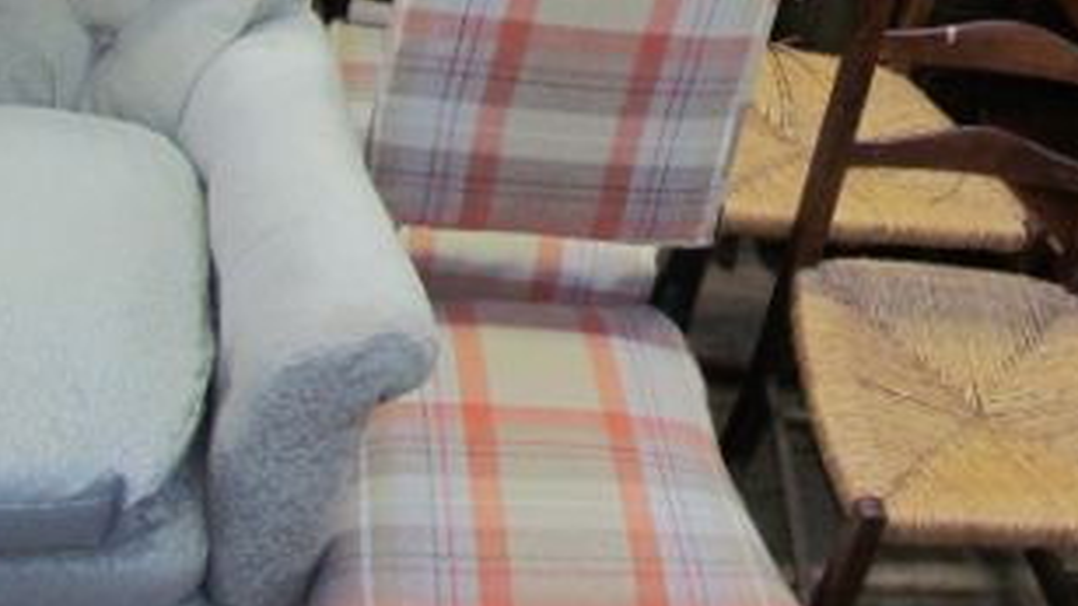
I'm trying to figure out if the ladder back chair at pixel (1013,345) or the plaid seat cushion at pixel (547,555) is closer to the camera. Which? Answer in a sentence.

Comparing the ladder back chair at pixel (1013,345) with the plaid seat cushion at pixel (547,555), the nearer to the camera is the plaid seat cushion.

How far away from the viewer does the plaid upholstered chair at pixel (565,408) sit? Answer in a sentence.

The plaid upholstered chair at pixel (565,408) sits 7.3 feet from the camera.

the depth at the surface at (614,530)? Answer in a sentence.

From the viewpoint of this photo, the surface at (614,530) is 6.9 feet away.

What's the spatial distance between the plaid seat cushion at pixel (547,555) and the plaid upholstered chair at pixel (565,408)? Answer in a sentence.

The segment joining the plaid seat cushion at pixel (547,555) and the plaid upholstered chair at pixel (565,408) has a length of 0.6 feet.

